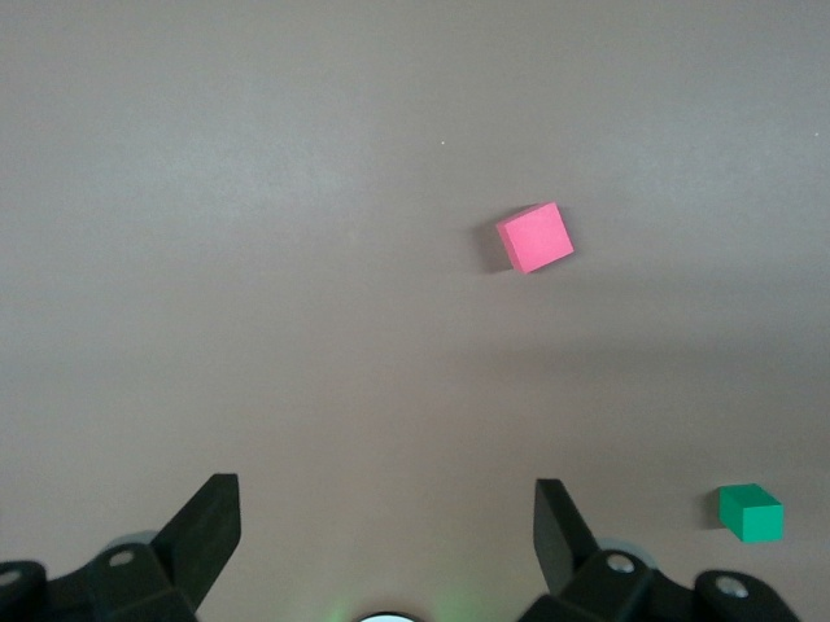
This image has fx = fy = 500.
- How far do the fingertips need to slide left or right to match up with the red cube at (x=536, y=239) in centimeters?
- 13.7cm to the right
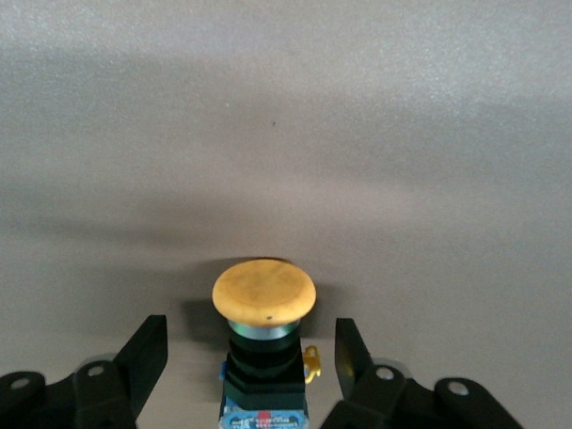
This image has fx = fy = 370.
- How far do the fingertips need to slide left or right to match up with the button at (x=263, y=302) in centimeters?
- 0.7cm to the right
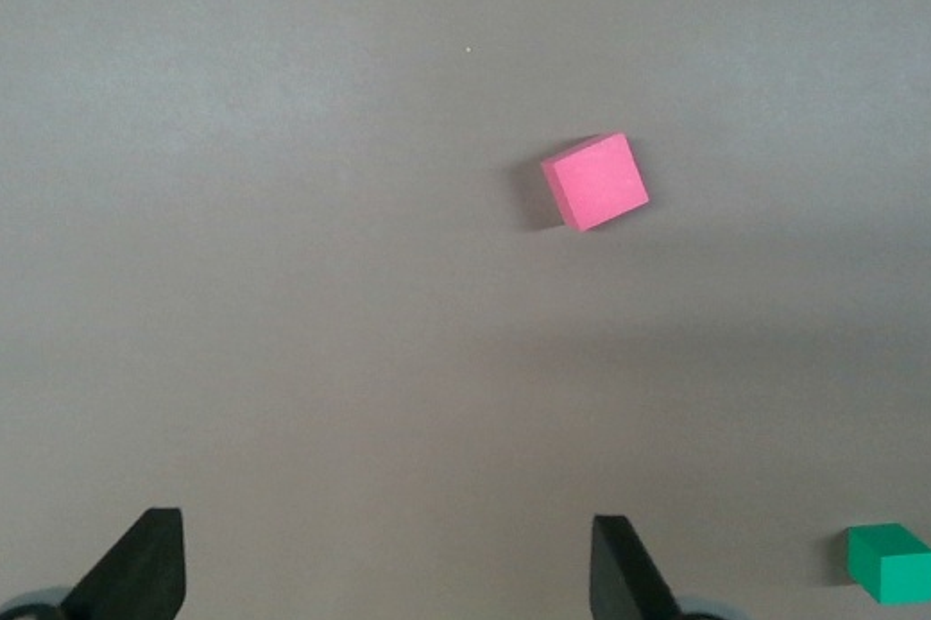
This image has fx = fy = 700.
- How far do the fingertips need to slide left or right to match up with the red cube at (x=597, y=181) in centimeters?
- 13.9cm to the right
